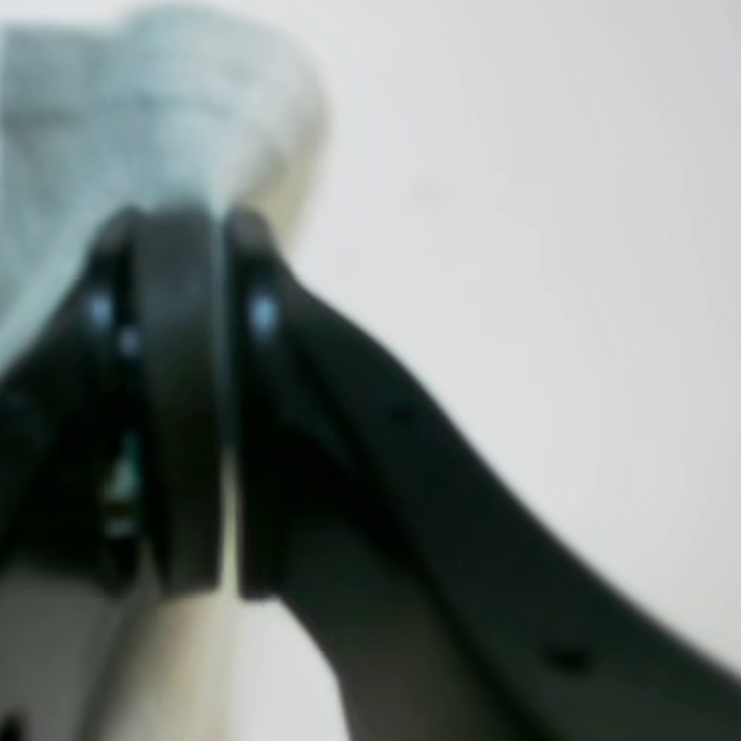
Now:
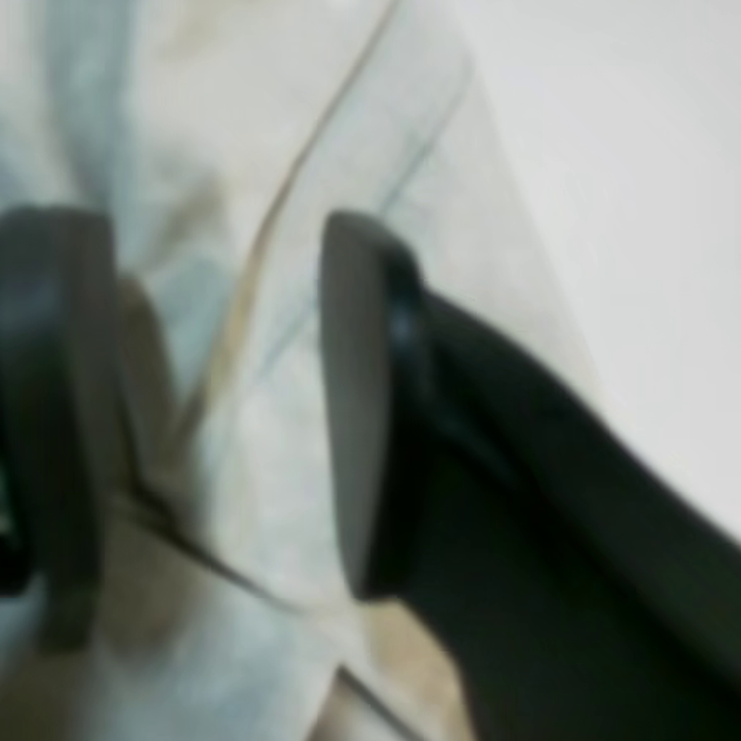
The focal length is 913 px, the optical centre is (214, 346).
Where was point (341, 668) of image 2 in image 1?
out of view
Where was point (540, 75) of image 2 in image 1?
out of view
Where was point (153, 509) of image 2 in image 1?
out of view
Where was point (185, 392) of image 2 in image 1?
out of view
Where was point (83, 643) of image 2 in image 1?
out of view
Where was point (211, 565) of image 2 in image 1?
out of view
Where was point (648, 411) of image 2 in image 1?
out of view
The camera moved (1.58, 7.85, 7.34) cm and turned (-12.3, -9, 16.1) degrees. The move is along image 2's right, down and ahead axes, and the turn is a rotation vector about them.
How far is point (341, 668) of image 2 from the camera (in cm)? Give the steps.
Same point in image 1: out of view, so can't triangulate
Depth by eye ≈ 12.6 cm
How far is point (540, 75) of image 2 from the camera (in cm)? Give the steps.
Same point in image 1: out of view, so can't triangulate
Depth by eye ≈ 14.5 cm
